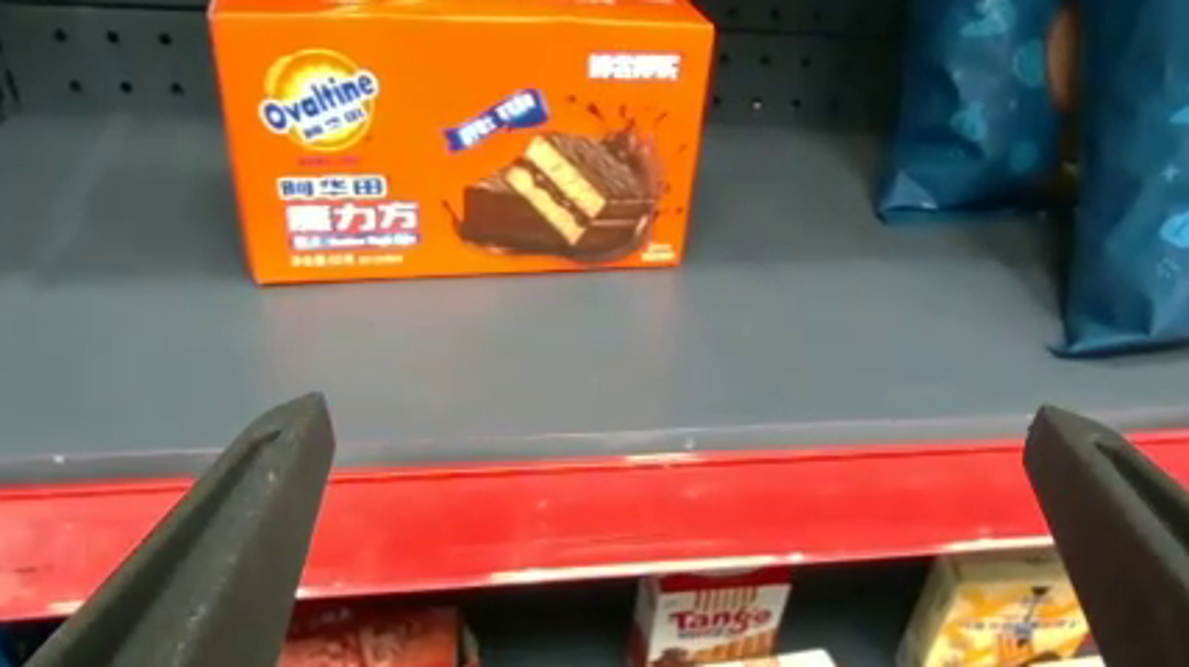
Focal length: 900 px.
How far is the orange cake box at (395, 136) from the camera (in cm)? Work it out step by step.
Real size ≈ 17.2 cm
Opposite edges: (230, 131), (699, 146)
Size in pixels = √((699 − 230)² + (146 − 131)²) = 469 px
Depth = focal length × real size ÷ size in pixels = 900 × 17.2 ÷ 469 = 33.0 cm
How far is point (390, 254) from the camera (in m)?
0.35
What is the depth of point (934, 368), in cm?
34.5
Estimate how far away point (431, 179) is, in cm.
33.4
